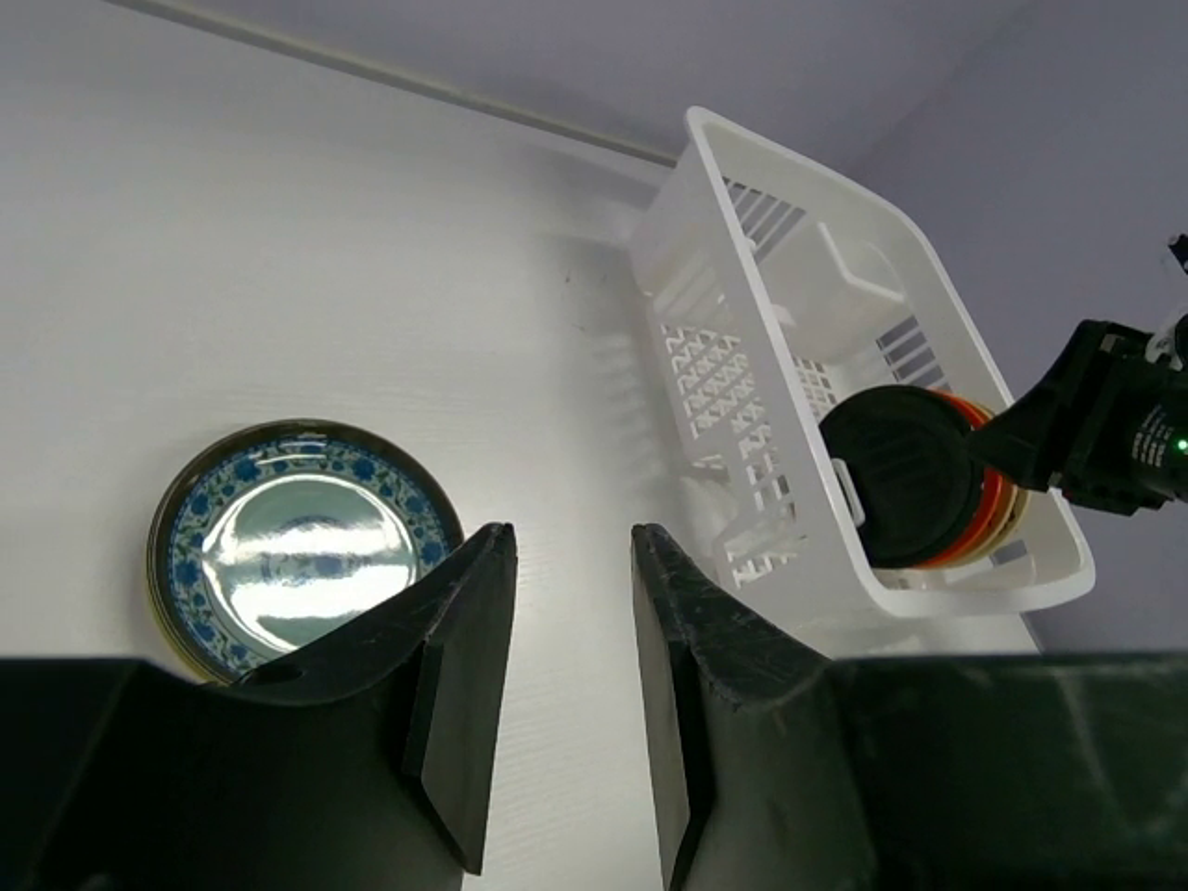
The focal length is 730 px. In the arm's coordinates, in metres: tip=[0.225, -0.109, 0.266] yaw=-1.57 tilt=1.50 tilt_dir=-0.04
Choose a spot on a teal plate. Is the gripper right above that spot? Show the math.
Teal plate: pixel (307, 542)
Where the gripper would land: (292, 766)
Gap right in the picture ≈ -0.019 m, ignoring height (the point only appears right of the landing spot because of the viewpoint)
Gap up in the picture ≈ 0.106 m
Picture right, in the arm's axes = (cos(yaw), sin(yaw)) = (cos(-1.57), sin(-1.57)) = (0.001, -1.000)
Picture up, in the arm's axes = (-sin(yaw), cos(yaw)) = (1.000, 0.001)
Move = gap right * picture right + gap up * picture up = -0.019 * (0.001, -1.000) + 0.106 * (1.000, 0.001) = (0.106, 0.019) m
Target = tip + move = (0.225, -0.109) + (0.106, 0.019) = (0.331, -0.090) m
Distance to move = sqrt(0.106^2 + 0.019^2) = 0.108 m
Lined up (within 0.02 m)? 0.108 >= 0.02, so no
